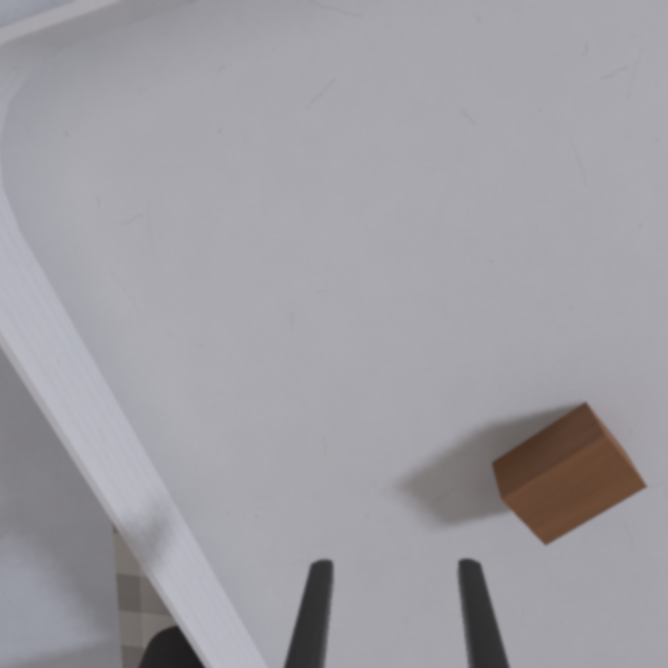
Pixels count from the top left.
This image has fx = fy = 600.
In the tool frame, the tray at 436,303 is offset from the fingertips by 1.1 cm to the right, 3.9 cm up and 5.1 cm forward.
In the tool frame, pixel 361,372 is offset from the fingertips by 0.9 cm to the left, 2.0 cm up and 5.1 cm forward.
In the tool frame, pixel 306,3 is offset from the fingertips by 1.8 cm to the left, 10.4 cm up and 5.2 cm forward.
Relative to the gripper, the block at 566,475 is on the right.
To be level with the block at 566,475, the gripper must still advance 3.4 cm.
